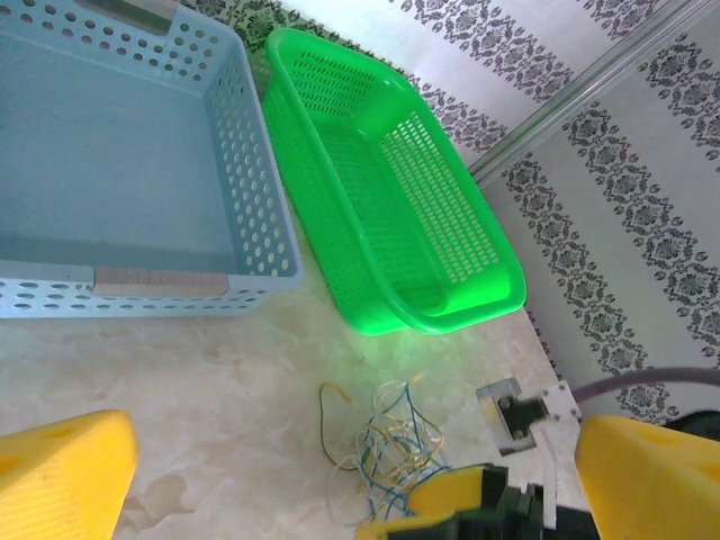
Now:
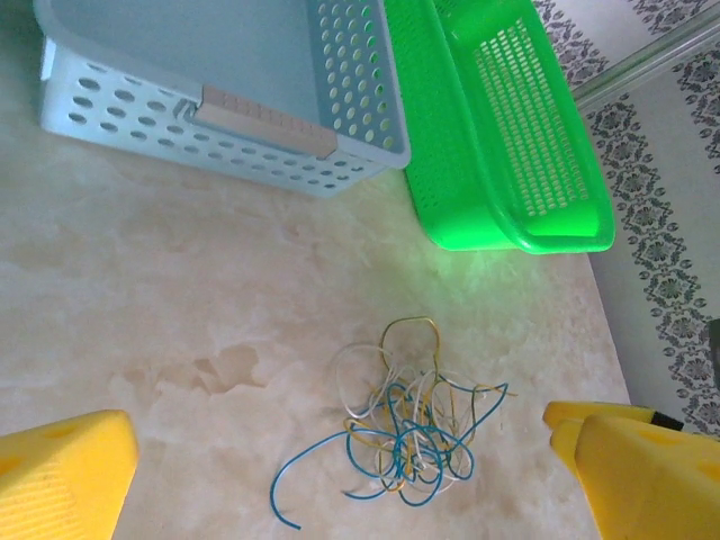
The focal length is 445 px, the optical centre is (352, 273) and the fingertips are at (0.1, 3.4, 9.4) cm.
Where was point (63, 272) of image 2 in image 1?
out of view
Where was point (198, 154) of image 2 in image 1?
[111, 308]
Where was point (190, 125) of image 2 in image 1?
[93, 295]
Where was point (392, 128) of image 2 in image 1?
[286, 251]
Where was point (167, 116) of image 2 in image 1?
[71, 291]
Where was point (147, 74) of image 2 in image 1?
[42, 274]
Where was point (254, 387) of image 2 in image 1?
[184, 514]
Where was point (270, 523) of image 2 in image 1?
out of view
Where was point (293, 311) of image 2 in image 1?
[218, 429]
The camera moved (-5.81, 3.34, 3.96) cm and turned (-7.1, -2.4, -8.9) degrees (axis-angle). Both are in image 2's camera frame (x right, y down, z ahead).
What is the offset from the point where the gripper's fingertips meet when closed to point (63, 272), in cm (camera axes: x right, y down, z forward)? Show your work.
Match in image 1: out of view, so can't triangulate
Depth by eye ≈ 21.8 cm
Right of the camera ≈ -14.4 cm
Down from the camera ≈ 0.0 cm
Offset = (right, down, depth) − fingertips = (-14.4, 0.0, 21.8) − (0.1, 3.4, 9.4) = (-14.5, -3.4, 12.4) cm
Between the fingers? no
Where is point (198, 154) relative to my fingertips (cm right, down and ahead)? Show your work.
Match in image 1: (111, 308)
Lens distortion: small
Corrected for the turn = (111, 308) rotated by (7.1, 2.4, 8.9) degrees = (136, 217)
Parallax in y = 217 − 154 = 63 px
Pixels from centre = 217 − 273 = -56 px
Depth = (focal length × move down − pixels from centre × move ahead) / parallax = (445 × 3.34 − (-56) × 3.96) / 63 = (1486.3 − (-221.76)) / 63 = 1708.06 / 63 = 27.1 cm
Right of the camera = (x − centre x) × depth / focal length = (198 − 352) × 27.1 / 445 = -9.4 cm
Down from the camera = (y − centre y) × depth / focal length = (154 − 273) × 27.1 / 445 = -7.2 cm
Offset = (right, down, depth) − fingertips = (-9.4, -7.2, 27.1) − (0.1, 3.4, 9.4) = (-9.5, -10.6, 17.7) cm
Between the fingers? no
